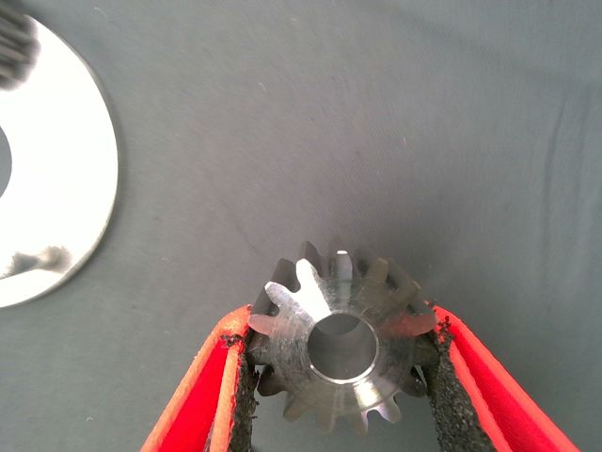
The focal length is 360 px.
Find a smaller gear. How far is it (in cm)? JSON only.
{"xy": [306, 315], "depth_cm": 7.5}
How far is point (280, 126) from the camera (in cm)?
16.5
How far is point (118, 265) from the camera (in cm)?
17.1
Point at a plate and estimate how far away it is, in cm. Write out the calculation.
Location: (66, 180)
Edges: (59, 38), (59, 285)
Size in pixels = 285 - 38 = 247 px
Real size ≈ 10.9 cm
Depth = focal length × real size / size in pixels = 360 × 10.9 / 247 = 15.9 cm
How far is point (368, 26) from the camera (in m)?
0.16
